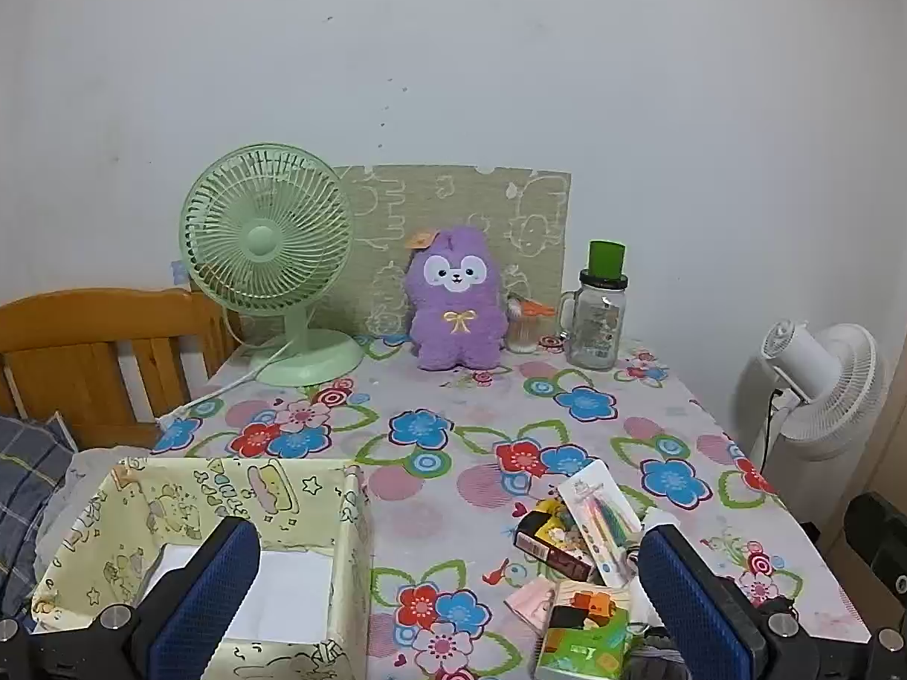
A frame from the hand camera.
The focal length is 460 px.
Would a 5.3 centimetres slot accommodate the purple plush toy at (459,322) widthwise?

Nope.

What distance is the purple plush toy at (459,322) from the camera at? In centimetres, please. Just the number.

63.1

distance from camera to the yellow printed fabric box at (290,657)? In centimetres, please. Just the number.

17.4

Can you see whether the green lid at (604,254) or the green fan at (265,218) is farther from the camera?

green lid

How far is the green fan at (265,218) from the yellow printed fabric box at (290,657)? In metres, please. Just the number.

0.447

